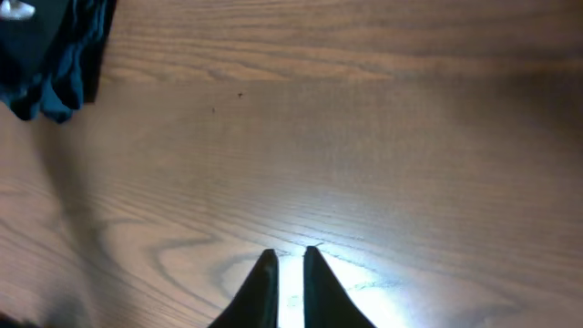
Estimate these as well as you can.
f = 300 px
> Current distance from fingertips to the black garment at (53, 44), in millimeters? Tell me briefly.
Straight-line range from the fingertips to the black garment at (53, 44): 437 millimeters.
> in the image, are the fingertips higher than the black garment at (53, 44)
No.
